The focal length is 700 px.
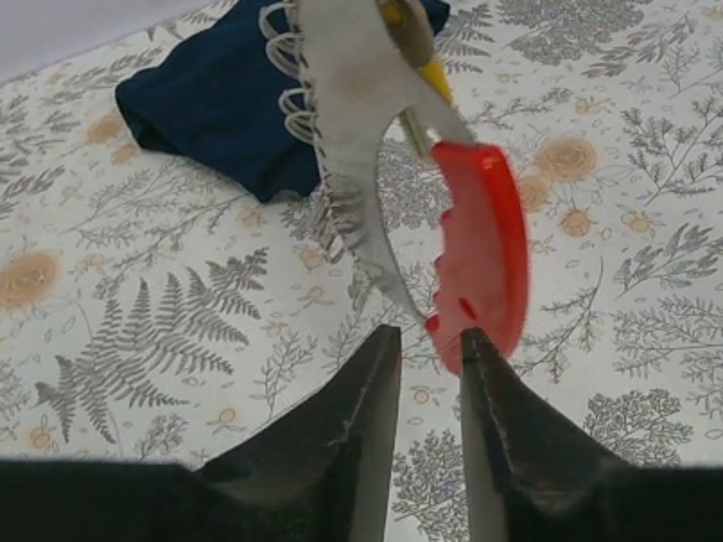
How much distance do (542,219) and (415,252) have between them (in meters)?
0.082

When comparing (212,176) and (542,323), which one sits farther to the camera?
(212,176)

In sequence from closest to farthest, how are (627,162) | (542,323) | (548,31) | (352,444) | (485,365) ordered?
(352,444), (485,365), (542,323), (627,162), (548,31)

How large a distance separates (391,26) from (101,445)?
33.8 cm

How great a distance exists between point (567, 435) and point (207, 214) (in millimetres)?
422

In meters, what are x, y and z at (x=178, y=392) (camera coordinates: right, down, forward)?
(-0.102, 0.068, 0.408)

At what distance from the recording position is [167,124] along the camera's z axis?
506 millimetres

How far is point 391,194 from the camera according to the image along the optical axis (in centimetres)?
46.3

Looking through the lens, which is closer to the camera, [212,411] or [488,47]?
[212,411]

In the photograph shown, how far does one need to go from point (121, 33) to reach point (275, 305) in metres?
0.367

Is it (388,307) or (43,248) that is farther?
(43,248)

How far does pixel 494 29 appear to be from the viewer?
546 millimetres

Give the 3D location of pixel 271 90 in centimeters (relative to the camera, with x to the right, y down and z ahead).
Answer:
(-6.4, -13.1, 51.5)

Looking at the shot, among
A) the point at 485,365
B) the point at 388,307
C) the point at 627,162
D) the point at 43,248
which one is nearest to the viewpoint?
the point at 485,365

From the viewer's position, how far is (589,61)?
0.502 m

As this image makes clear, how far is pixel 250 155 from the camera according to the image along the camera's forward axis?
479mm

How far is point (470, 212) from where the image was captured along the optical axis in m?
0.125

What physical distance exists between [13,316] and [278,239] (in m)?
0.174

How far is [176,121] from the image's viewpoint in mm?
505

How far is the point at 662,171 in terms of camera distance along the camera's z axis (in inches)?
16.91

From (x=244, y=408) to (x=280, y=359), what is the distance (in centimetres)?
3.3

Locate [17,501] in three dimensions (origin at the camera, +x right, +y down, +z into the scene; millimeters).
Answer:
(-17, 11, 36)

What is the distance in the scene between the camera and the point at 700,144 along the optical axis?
1.431ft
